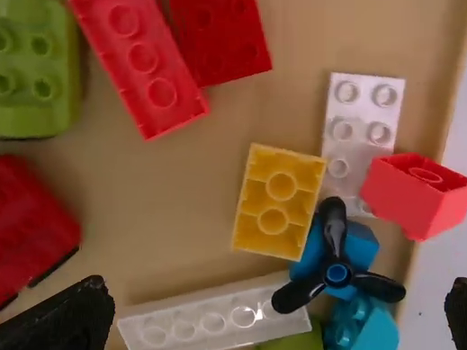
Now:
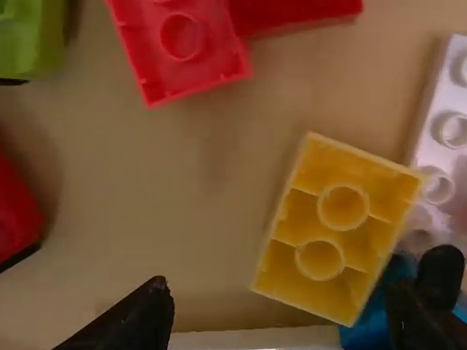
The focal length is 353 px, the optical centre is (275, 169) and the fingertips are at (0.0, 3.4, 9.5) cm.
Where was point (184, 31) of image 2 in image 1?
[163, 90]
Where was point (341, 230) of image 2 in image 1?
[283, 200]
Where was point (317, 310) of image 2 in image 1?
[277, 254]
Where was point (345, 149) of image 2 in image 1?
[276, 150]
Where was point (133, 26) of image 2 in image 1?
[129, 91]
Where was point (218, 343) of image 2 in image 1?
[217, 294]
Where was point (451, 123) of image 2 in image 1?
[339, 126]
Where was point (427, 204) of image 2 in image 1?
[335, 178]
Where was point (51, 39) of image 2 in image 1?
[75, 106]
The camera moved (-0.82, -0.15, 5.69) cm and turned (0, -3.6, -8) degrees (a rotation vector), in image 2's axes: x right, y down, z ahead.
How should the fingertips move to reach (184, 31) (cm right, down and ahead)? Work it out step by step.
Same point in image 1: (163, 90)
Lens distortion: small
Without the rotation = (163, 90) rotated by (0, 3.6, 8) degrees = (199, 78)
Disparity in y = 78 - 31 = 47 px
Pixels from centre = 78 - 169 = -91 px
Depth = (focal length * move down - pixels from centre * move ahead) / disparity = (353 * (-0.15) - (-91) * 5.69) / 47 = (-52.95 - (-517.79)) / 47 = 464.84 / 47 = 9.9 cm
Right of the camera = (x - centre x) * depth / focal length = (184 - 275) * 9.9 / 353 = -2.6 cm
Down from the camera = (y - centre y) * depth / focal length = (31 - 169) * 9.9 / 353 = -3.9 cm
From the fingertips = (right, down, depth) - fingertips = (-2.6, -3.9, 9.9) - (0.0, 3.4, 9.5) = (-2.6, -7.3, 0.4) cm
Between the fingers? no
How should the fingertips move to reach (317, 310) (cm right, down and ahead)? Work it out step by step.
Same point in image 1: (277, 254)
Lens distortion: small
Without the rotation = (277, 254) rotated by (0, 3.6, 8) degrees = (287, 255)
Disparity in y = 255 - 310 = -55 px
Pixels from centre = 255 - 169 = 86 px
Depth = (focal length * move down - pixels from centre * move ahead) / disparity = (353 * (-0.15) - 86 * 5.69) / (-55) = (-52.95 - 489.34) / (-55) = -542.29 / (-55) = 9.9 cm
Right of the camera = (x - centre x) * depth / focal length = (317 - 275) * 9.9 / 353 = 1.2 cm
Down from the camera = (y - centre y) * depth / focal length = (310 - 169) * 9.9 / 353 = 4.0 cm
From the fingertips = (right, down, depth) - fingertips = (1.2, 4.0, 9.9) - (0.0, 3.4, 9.5) = (1.2, 0.6, 0.4) cm
Between the fingers? yes
